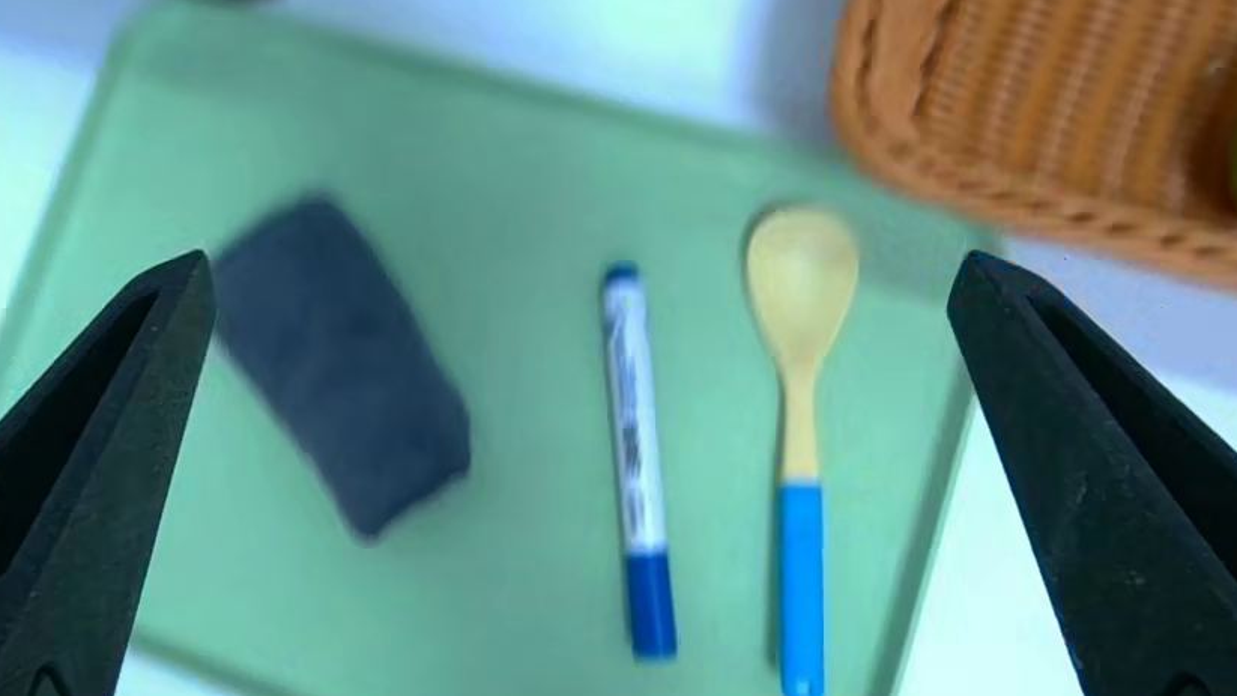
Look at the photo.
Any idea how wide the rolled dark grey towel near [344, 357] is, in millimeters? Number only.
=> 64
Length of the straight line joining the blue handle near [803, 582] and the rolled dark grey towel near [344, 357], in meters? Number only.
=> 0.182
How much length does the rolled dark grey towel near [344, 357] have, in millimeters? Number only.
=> 121
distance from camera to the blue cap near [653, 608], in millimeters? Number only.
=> 352
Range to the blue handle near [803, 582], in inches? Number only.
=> 13.5
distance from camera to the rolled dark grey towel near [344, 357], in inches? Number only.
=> 13.9
